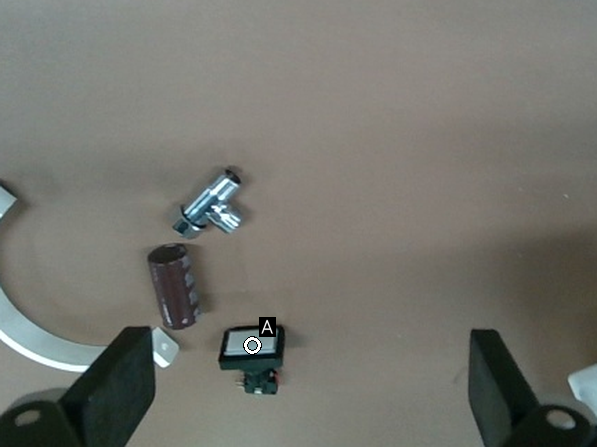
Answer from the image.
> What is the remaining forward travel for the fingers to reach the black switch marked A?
0.252 m
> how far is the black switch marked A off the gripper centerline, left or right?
left: 0.064 m
